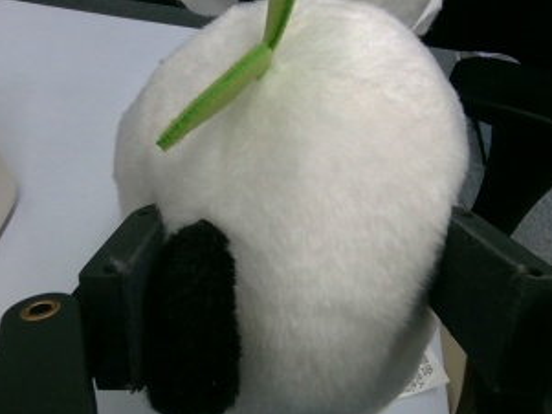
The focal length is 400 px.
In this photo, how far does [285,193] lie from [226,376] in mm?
38

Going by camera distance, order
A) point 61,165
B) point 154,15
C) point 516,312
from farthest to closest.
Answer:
1. point 154,15
2. point 61,165
3. point 516,312

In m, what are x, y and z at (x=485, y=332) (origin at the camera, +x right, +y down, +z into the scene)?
(0.039, 0.024, 0.076)

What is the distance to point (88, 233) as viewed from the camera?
28.8 centimetres

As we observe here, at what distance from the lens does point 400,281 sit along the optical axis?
0.274 ft

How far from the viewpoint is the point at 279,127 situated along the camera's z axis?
0.080 meters

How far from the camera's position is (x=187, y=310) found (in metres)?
0.076

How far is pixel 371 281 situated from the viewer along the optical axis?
81 millimetres

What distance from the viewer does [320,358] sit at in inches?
3.21

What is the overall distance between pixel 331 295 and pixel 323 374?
0.057ft

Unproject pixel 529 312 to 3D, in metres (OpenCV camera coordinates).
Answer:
(0.043, 0.018, 0.069)

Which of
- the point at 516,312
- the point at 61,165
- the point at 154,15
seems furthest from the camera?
the point at 154,15

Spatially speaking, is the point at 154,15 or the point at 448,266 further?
the point at 154,15

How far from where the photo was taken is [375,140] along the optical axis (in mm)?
80

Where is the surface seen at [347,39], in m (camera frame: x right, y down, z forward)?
(0.015, -0.036, 0.085)

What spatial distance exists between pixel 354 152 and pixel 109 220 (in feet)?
0.851

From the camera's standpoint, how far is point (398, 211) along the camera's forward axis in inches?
3.21

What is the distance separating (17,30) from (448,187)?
48.1 centimetres

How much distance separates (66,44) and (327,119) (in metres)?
0.422

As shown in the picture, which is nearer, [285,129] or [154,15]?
[285,129]

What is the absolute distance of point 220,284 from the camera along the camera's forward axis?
0.079m

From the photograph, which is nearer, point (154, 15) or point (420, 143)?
point (420, 143)

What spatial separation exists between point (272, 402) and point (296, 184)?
0.153ft
